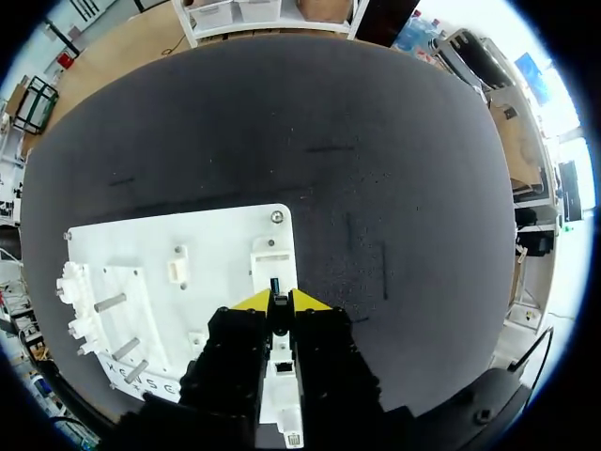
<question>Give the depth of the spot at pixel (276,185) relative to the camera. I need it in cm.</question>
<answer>It's 16.4 centimetres away.</answer>
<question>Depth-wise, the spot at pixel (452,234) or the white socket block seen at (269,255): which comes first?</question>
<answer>The white socket block seen at (269,255) is closer.</answer>
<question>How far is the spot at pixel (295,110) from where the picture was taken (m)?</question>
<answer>Around 0.169 metres.</answer>
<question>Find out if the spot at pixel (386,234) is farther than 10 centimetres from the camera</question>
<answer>Yep</answer>
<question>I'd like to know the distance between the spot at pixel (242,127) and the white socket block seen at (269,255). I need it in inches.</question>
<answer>Best guess: 4.6 inches.</answer>
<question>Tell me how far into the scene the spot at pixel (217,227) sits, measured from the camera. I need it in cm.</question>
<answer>15.1 centimetres, roughly.</answer>
